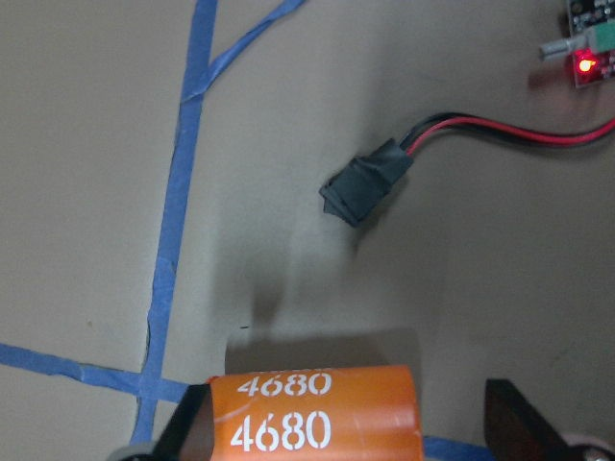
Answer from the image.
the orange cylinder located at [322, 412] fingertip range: 0.4 in.
